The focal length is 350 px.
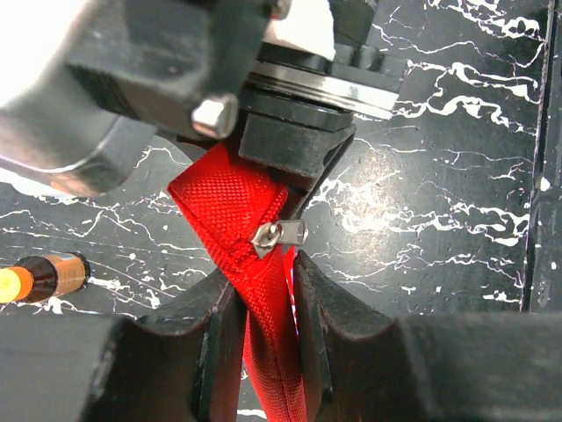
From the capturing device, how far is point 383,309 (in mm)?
386

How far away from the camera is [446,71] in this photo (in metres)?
0.400

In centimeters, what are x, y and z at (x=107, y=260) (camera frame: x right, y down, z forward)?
(-18.7, 5.3, 38.3)

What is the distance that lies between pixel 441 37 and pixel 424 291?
0.298 meters

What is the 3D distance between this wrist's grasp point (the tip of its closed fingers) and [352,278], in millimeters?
259

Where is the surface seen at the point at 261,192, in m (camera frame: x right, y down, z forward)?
(-0.004, -0.006, 0.097)

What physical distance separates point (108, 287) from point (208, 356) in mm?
364

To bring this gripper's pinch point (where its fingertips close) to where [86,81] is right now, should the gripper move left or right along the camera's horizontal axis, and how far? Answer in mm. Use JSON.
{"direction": "left", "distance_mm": 22}

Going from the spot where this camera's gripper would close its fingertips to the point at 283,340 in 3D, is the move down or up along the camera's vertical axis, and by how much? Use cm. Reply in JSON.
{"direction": "down", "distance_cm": 2.2}

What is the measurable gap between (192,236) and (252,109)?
31.8 cm

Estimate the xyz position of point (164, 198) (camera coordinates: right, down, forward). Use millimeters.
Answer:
(-124, -17, 387)

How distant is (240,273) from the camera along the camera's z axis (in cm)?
9.4

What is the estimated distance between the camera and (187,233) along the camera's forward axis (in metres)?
0.386

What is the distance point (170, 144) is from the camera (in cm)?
39.0

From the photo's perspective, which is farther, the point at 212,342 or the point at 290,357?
the point at 290,357

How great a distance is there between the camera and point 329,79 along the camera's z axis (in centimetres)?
8.3

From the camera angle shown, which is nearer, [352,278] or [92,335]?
[92,335]

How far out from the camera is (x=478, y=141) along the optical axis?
1.303 feet

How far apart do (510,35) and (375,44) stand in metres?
0.163

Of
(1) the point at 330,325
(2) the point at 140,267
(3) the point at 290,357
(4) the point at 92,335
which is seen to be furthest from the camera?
(2) the point at 140,267

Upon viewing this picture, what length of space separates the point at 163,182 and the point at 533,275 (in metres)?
0.436

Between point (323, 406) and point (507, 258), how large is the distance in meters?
0.412

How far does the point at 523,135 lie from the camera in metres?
0.398

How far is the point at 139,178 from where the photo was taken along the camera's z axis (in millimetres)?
387

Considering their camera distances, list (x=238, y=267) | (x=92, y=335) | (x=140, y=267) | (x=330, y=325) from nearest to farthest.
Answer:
(x=92, y=335) < (x=330, y=325) < (x=238, y=267) < (x=140, y=267)

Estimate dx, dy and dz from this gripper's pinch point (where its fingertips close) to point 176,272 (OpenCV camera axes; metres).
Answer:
(-0.107, 0.047, 0.235)
